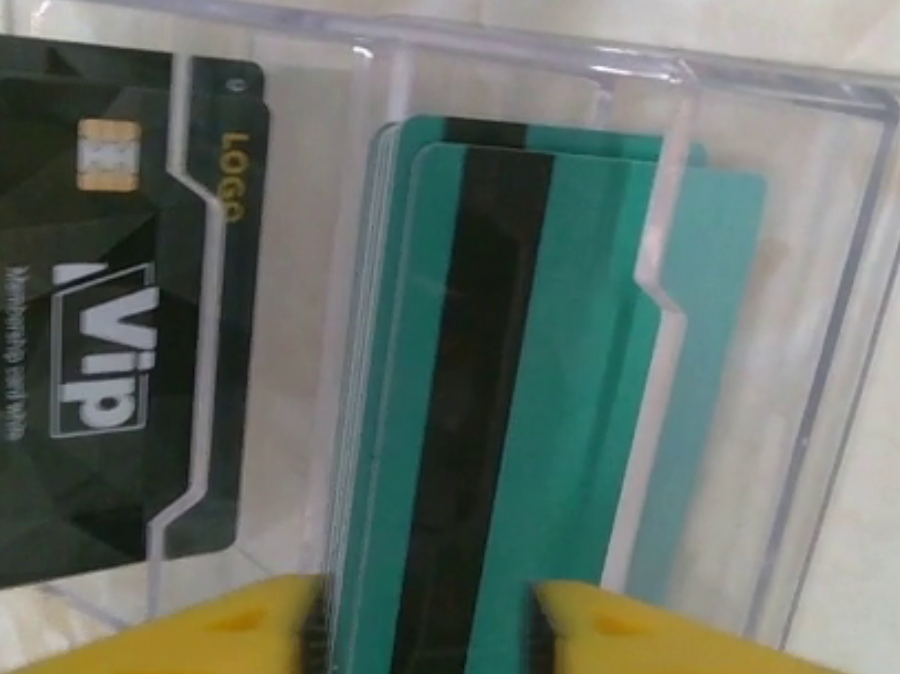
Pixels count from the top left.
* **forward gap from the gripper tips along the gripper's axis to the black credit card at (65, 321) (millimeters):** 53
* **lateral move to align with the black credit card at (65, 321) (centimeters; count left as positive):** 6
